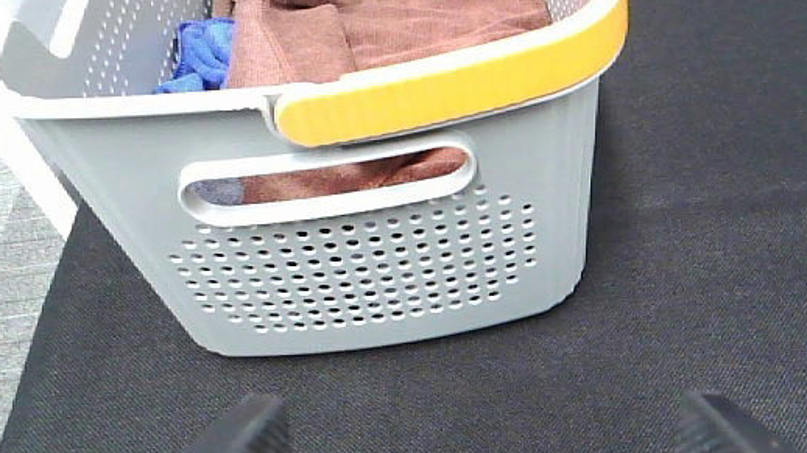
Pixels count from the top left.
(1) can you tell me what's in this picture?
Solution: a grey plastic basket with small holes and a yellow handle, holding brown and blue cloths, sits on a black cloth surface with the dark tips of a gripper at the bottom edge.
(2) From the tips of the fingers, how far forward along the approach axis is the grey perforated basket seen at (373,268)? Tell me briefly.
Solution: Estimated 24.2 cm.
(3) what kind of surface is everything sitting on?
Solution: a black fabric-covered surface
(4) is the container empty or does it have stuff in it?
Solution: it has some cloth items in it.
